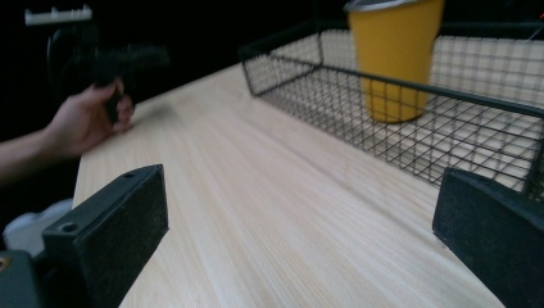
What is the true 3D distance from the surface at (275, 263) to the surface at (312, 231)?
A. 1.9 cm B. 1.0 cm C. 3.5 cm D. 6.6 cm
C.
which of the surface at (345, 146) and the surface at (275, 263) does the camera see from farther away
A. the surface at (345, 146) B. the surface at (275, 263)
A.
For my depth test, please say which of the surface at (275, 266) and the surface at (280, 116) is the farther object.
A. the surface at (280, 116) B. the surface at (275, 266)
A.
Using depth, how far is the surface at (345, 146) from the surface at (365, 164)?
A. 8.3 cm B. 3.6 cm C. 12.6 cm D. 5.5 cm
B.
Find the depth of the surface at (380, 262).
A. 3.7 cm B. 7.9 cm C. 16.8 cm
C.
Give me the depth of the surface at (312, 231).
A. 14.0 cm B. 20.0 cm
B.
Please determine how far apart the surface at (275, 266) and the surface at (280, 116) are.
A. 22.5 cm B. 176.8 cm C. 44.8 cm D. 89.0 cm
A.
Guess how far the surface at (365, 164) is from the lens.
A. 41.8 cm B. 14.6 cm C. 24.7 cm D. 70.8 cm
C.
